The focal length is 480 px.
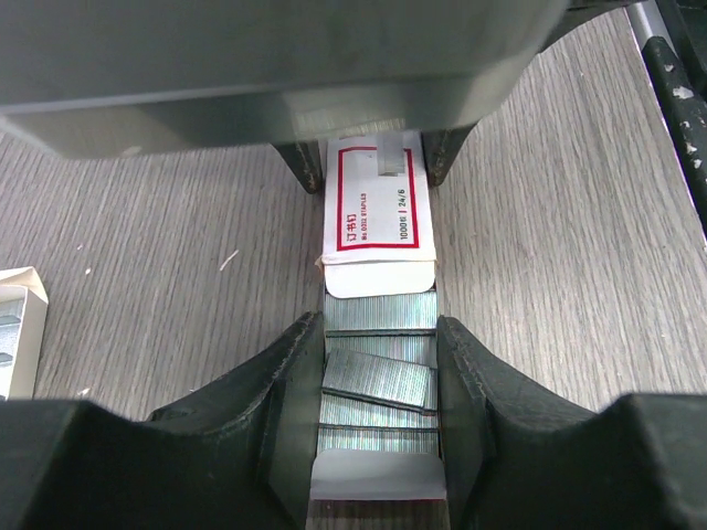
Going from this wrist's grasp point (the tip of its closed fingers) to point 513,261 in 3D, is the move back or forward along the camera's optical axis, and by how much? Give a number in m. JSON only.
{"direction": "forward", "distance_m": 0.019}

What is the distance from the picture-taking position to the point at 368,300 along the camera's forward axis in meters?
0.148

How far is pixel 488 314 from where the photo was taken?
0.159 meters

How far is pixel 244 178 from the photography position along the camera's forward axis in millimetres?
194

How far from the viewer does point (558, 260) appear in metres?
0.167

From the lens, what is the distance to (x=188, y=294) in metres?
0.171

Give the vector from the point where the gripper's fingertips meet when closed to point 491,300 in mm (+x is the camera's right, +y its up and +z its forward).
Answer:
(39, 6, 12)

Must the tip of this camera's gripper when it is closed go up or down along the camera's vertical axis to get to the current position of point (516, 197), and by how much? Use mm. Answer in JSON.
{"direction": "up", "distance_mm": 45}

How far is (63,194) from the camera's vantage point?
0.642ft

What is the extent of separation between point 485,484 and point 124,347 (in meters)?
0.134

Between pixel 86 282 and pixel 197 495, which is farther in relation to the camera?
pixel 86 282

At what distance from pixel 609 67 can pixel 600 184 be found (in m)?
0.070

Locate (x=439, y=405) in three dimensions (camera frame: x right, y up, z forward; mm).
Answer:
(24, -39, 130)

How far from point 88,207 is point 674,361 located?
0.218 metres

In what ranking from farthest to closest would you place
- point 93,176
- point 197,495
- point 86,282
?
point 93,176
point 86,282
point 197,495

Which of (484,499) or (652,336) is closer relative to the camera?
(484,499)

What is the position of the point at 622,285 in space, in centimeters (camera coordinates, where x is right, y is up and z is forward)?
(9.4, -0.7, 16.0)

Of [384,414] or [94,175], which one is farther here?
[94,175]

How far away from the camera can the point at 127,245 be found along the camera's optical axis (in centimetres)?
18.2

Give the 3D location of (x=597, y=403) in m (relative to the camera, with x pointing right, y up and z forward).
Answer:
(0.076, -0.043, 0.142)

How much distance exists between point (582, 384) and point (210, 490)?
126 mm

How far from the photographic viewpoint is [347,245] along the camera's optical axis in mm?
154

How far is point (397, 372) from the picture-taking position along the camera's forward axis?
13.6 centimetres

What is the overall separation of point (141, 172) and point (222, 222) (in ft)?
0.144

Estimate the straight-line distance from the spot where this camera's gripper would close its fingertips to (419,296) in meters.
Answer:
0.015

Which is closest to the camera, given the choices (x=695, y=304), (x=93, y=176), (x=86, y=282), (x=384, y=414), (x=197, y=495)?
(x=197, y=495)
